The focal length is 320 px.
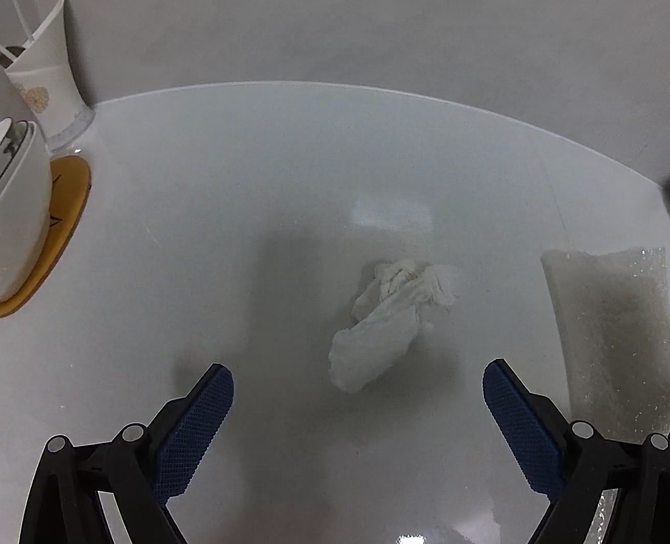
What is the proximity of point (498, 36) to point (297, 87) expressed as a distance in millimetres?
205

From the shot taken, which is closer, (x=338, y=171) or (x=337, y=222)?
(x=337, y=222)

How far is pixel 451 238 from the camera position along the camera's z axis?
202mm

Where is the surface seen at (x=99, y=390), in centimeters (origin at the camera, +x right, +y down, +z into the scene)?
(-14.7, 7.1, 14.6)

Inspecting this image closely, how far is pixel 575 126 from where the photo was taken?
0.261 m

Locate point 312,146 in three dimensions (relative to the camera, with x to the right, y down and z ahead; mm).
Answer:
(-19, -100, 240)

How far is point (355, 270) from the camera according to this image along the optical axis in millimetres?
188

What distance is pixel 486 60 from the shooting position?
9.09 inches

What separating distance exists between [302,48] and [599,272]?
0.337 metres

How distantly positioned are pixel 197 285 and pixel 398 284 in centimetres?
11.8

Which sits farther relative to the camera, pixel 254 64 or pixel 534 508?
pixel 254 64

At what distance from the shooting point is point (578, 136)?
271mm

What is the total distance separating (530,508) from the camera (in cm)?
11.8

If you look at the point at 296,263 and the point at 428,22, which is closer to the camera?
the point at 296,263

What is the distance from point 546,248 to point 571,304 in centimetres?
4.8

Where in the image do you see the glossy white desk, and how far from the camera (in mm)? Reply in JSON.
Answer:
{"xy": [268, 160], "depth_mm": 231}

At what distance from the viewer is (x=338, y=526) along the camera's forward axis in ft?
0.397

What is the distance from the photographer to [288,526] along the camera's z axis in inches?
4.73
